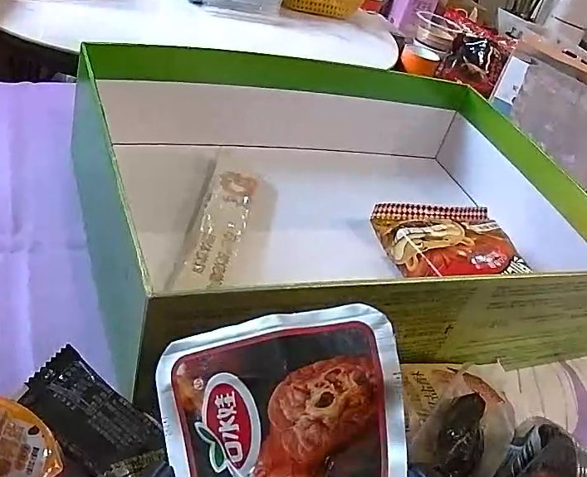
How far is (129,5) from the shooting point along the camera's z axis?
2.941 ft

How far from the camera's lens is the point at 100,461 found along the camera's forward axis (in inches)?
7.43

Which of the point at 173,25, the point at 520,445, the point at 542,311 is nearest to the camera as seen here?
the point at 520,445

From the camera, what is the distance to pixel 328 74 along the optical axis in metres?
0.40

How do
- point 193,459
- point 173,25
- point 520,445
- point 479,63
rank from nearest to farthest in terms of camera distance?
point 193,459 → point 520,445 → point 173,25 → point 479,63

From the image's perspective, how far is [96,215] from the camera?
0.27 metres

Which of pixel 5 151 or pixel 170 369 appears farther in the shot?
pixel 5 151

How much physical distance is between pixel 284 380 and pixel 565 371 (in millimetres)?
228

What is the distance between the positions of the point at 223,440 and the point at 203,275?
0.483 feet

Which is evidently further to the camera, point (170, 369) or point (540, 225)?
point (540, 225)

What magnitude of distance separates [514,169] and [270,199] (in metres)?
0.17

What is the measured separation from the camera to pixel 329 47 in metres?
0.94

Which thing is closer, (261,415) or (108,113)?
(261,415)

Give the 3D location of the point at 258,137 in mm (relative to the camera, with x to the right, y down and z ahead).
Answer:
(-22, -66, 403)

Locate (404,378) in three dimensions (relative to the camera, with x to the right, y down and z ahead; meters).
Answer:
(0.044, 0.055, 0.238)

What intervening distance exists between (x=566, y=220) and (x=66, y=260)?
0.949ft

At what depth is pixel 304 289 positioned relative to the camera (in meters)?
0.20

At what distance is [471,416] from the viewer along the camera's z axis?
0.22m

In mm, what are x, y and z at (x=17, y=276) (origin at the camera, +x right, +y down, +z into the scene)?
(-125, 14, 263)

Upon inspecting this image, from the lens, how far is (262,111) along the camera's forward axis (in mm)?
393

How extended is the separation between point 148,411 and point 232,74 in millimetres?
225

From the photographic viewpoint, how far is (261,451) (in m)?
0.14

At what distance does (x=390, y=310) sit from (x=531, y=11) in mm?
3362
